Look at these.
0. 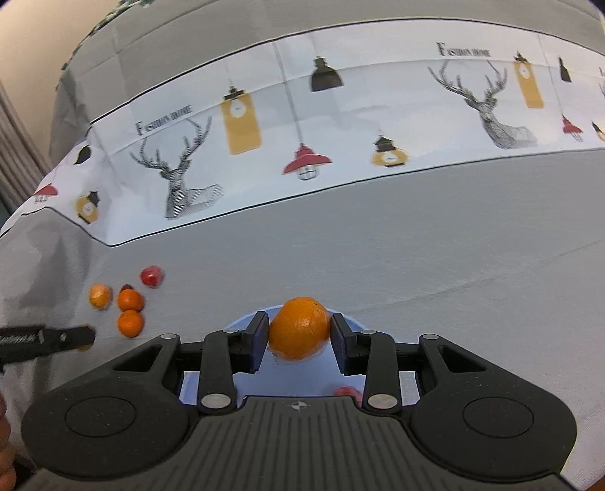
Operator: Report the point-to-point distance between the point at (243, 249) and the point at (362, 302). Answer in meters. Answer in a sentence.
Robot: My estimate is 0.182 m.
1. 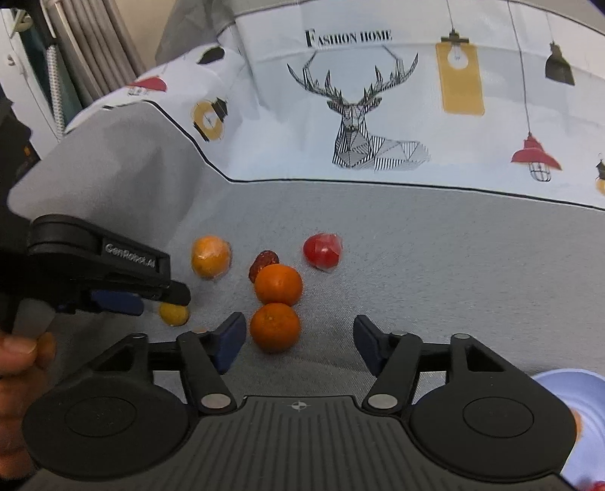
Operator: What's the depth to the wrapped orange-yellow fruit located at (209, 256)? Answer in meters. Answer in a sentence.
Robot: The wrapped orange-yellow fruit located at (209, 256) sits about 0.252 m away.
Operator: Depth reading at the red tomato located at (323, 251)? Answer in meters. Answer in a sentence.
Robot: Its depth is about 0.234 m.
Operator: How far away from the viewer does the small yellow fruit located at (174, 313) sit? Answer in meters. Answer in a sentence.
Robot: The small yellow fruit located at (174, 313) sits about 0.231 m away.
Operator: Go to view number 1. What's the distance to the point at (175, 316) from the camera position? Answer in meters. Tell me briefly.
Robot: Roughly 0.231 m.
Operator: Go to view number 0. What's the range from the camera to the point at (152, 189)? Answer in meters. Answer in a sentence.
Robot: That's 0.521 m.
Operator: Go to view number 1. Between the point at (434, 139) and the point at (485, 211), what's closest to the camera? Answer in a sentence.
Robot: It looks like the point at (485, 211) is nearer.
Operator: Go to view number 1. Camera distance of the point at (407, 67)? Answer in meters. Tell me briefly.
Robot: 0.311 m from the camera.
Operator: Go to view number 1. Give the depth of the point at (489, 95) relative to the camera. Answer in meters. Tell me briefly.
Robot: Roughly 0.273 m from the viewpoint.
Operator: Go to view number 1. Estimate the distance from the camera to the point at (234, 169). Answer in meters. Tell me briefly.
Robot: Estimated at 0.379 m.
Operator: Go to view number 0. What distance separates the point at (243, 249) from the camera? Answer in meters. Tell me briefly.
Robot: Approximately 0.384 m.
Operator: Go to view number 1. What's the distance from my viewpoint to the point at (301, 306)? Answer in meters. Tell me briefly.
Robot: Approximately 0.230 m.
